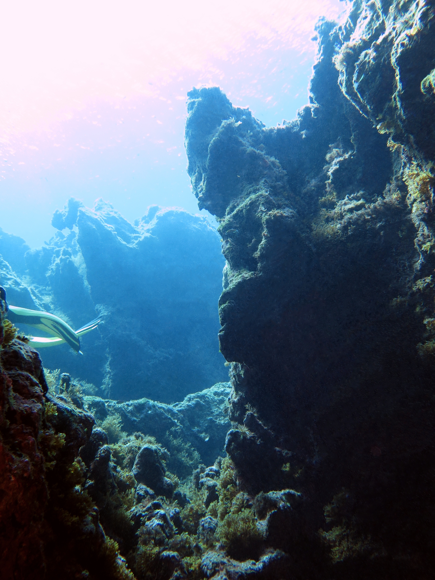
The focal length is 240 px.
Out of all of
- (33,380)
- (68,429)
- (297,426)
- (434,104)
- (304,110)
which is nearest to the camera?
(33,380)

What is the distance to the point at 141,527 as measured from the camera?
3.97 metres

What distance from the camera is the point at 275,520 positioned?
14.1 ft

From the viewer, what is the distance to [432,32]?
386 cm

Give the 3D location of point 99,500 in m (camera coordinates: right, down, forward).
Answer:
(-1.94, 3.46, 3.89)

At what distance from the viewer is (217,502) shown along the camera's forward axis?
568cm

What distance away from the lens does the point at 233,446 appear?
5.74m

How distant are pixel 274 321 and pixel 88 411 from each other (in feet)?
23.9

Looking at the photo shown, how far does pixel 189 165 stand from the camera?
428 inches

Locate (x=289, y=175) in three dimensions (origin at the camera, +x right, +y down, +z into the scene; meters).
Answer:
(2.48, -3.97, 8.20)

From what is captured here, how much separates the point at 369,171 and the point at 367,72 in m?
2.17

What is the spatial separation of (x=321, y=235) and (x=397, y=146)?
2470 mm

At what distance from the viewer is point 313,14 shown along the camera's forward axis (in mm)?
16188

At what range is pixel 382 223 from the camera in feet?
18.1

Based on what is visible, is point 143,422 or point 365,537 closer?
point 365,537

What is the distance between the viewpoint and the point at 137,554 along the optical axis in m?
3.53

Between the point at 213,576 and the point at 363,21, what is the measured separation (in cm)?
1187

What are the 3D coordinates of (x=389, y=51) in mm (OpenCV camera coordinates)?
(3425, -4732, 4711)

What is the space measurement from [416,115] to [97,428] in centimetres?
854

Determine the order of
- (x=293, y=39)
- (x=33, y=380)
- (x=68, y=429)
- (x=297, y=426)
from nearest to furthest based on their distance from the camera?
(x=33, y=380) → (x=68, y=429) → (x=297, y=426) → (x=293, y=39)

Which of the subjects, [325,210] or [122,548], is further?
[325,210]

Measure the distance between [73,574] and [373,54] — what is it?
910cm

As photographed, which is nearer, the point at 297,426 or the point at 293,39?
the point at 297,426
